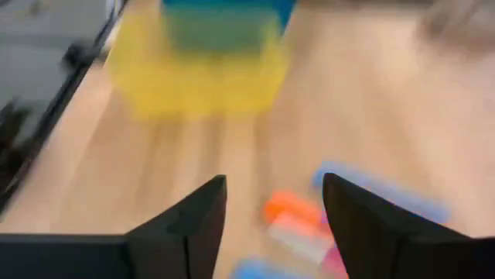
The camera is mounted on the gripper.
how far left or right do the fingers have to go to be in line with the yellow bin at (x=196, y=77)
I need it in mm. Tell me briefly.
Answer:
For the yellow bin at (x=196, y=77): 62 mm to the left.
how far left or right do the fingers have to go to be in line with the blue bin at (x=224, y=18)
I need it in mm. Tell me briefly.
Answer:
For the blue bin at (x=224, y=18): 42 mm to the left.
